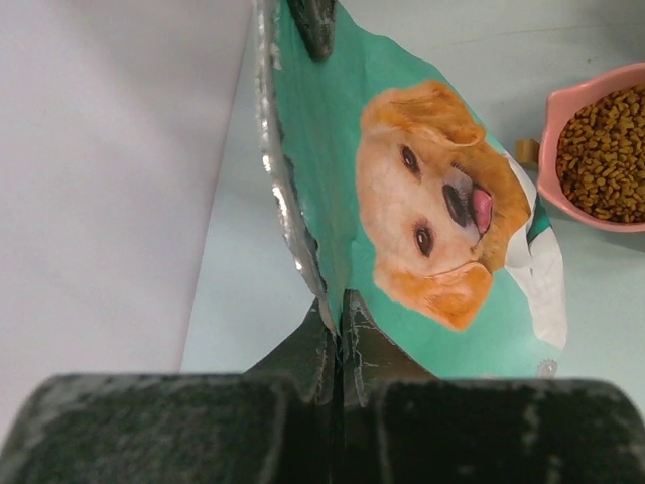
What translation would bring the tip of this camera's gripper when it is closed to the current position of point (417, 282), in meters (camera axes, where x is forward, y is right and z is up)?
(0.036, 0.034, 0.002)

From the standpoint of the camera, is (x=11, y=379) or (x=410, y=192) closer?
(x=410, y=192)

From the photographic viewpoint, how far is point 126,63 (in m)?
0.599

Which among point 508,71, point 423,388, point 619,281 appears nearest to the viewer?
point 423,388

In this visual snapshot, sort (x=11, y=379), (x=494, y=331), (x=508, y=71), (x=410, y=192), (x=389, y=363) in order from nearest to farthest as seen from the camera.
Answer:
(x=389, y=363) < (x=410, y=192) < (x=494, y=331) < (x=508, y=71) < (x=11, y=379)

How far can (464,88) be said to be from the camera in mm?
457

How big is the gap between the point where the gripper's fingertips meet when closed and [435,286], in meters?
0.062

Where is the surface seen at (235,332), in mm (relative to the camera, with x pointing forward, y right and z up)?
(697, -137, -143)

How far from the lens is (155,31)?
0.613 m

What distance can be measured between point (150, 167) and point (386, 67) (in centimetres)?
55.0

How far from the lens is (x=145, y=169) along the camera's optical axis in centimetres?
65.8

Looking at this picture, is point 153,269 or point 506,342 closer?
point 506,342

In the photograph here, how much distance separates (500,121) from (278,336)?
0.408m

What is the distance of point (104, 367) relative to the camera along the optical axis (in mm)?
700

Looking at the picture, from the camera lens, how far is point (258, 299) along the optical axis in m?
0.664

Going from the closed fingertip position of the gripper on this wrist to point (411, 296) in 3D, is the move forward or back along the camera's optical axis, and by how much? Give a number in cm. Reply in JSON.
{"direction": "forward", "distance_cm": 3.4}

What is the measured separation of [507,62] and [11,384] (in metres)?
0.741

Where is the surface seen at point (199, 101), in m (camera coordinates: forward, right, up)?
(0.688, -0.192, 0.220)

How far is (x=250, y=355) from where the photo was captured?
67.3cm

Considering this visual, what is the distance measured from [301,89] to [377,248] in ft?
0.231

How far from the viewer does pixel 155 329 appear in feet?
2.451

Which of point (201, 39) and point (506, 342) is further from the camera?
point (201, 39)

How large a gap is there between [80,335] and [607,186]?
2.275 ft

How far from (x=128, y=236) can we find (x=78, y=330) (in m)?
0.154

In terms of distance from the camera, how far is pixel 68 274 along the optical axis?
0.622 m

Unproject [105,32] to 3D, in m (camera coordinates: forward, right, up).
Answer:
(0.571, -0.279, 0.270)

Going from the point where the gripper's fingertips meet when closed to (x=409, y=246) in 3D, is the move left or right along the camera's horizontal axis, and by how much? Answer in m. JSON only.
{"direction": "right", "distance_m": 0.031}
